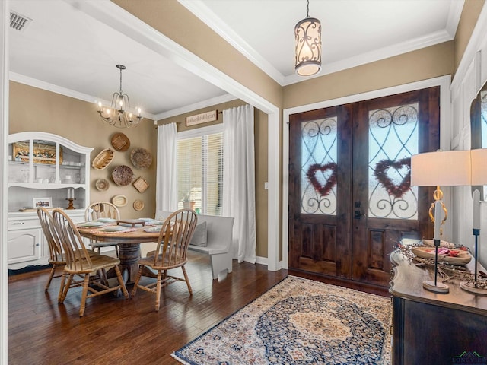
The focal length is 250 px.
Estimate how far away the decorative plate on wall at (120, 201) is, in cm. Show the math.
Edges: (111, 200), (127, 200)
True span ≈ 33.3 cm
Span in the image = 127 - 111 = 16 px
Distance from the camera = focal length * true span / span in the image = 250 * 33.3 / 16 = 520.3 cm
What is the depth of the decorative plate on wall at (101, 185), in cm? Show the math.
Edges: (94, 185), (109, 185)
True span ≈ 29.7 cm
Span in the image = 109 - 94 = 15 px
Distance from the camera = focal length * true span / span in the image = 250 * 29.7 / 15 = 495.0 cm
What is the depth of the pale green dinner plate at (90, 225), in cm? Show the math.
Edges: (76, 225), (105, 224)
True span ≈ 35.8 cm
Span in the image = sqrt((105 - 76)^2 + (225 - 224)^2) = 29 px
Distance from the camera = focal length * true span / span in the image = 250 * 35.8 / 29 = 308.6 cm
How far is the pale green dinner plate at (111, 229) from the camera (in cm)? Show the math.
Edges: (99, 228), (128, 228)
True span ≈ 31.8 cm
Span in the image = 128 - 99 = 29 px
Distance from the camera = focal length * true span / span in the image = 250 * 31.8 / 29 = 274.1 cm
